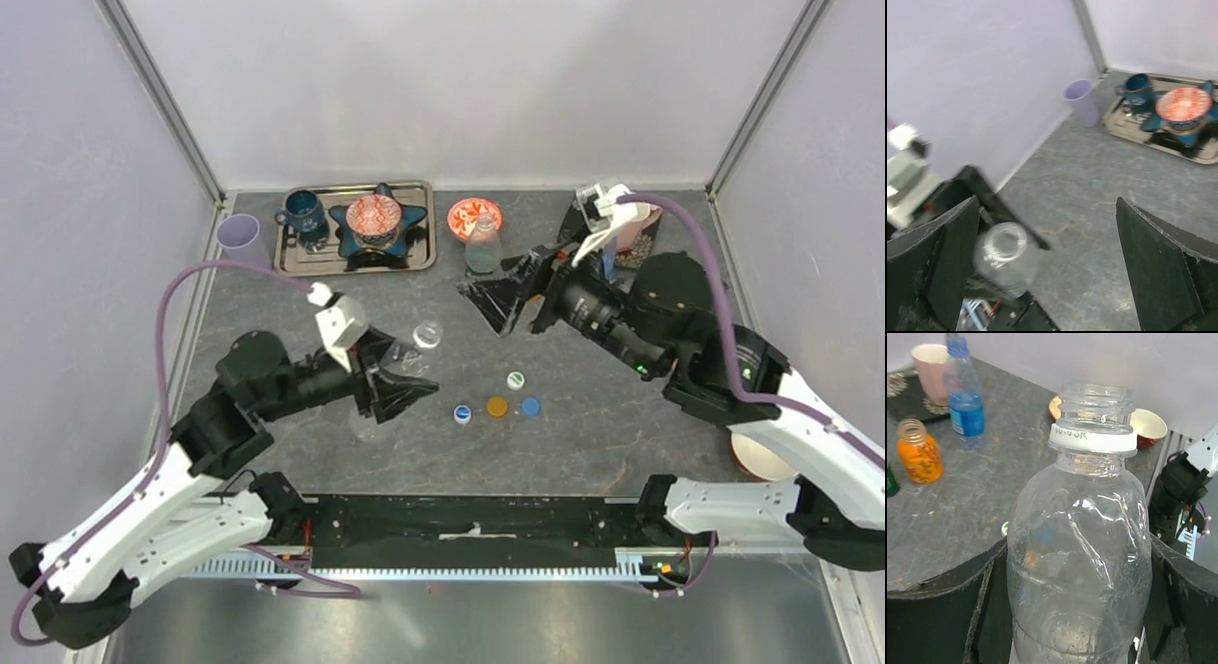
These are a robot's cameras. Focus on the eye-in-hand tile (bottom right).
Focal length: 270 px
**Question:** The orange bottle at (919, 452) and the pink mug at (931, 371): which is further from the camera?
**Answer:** The pink mug.

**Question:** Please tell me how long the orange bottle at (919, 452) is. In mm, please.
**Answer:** 119 millimetres.

